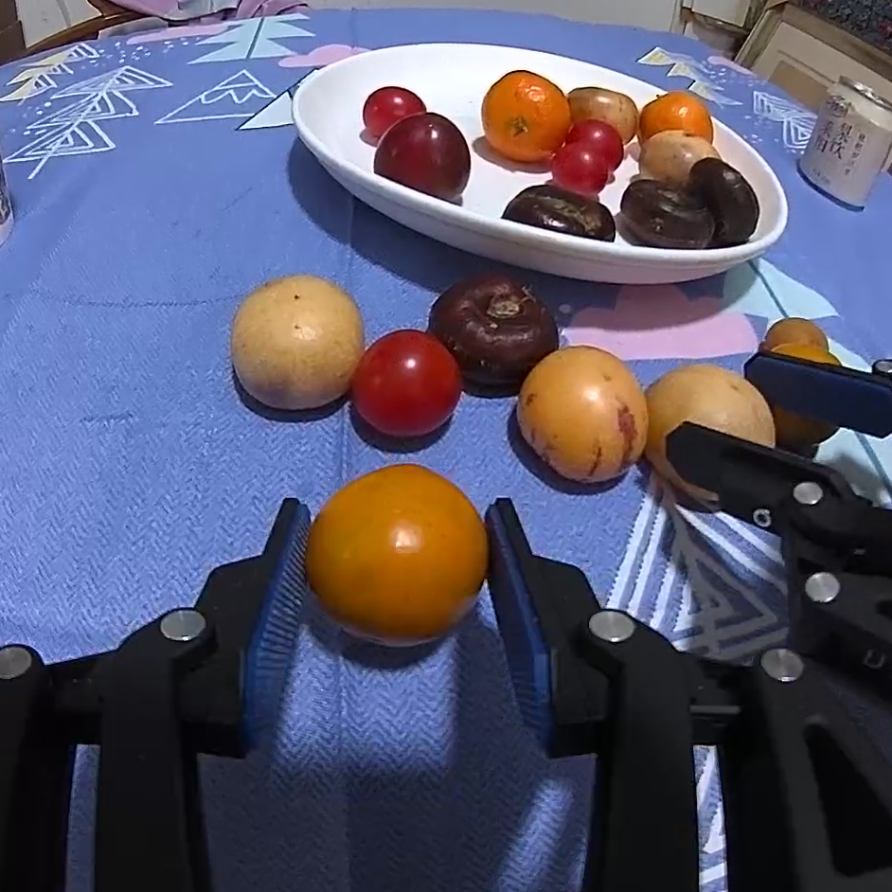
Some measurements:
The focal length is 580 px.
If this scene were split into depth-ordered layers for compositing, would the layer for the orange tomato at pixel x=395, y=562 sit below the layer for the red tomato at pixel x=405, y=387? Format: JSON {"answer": "no"}
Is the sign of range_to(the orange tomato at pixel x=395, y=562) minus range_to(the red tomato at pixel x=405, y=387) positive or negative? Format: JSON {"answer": "negative"}
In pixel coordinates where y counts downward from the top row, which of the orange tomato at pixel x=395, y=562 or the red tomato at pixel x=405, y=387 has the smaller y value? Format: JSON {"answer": "the red tomato"}
